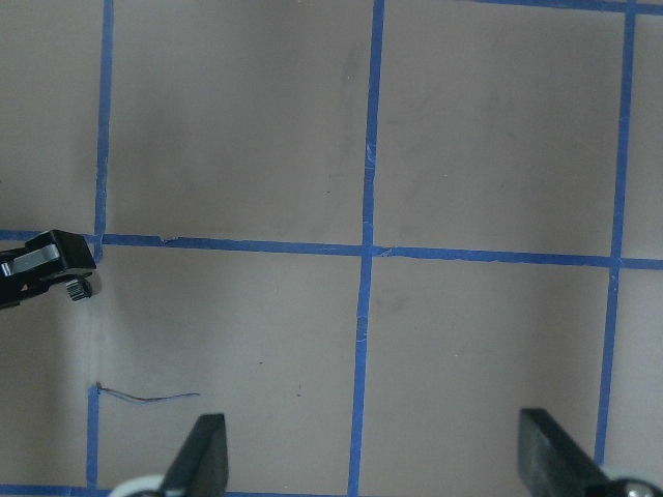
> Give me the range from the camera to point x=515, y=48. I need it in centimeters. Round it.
Approx. 44 centimeters.
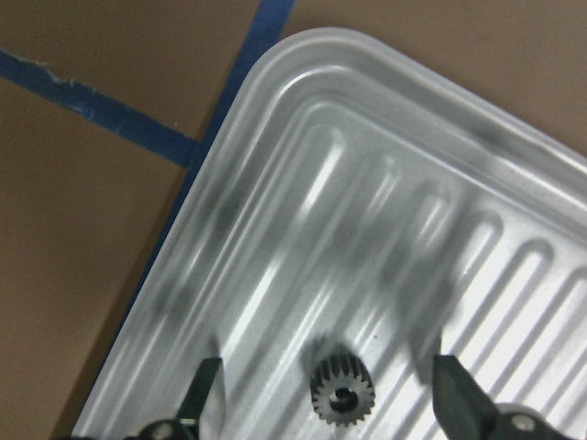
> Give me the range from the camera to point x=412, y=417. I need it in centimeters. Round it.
Approx. 16 centimeters.
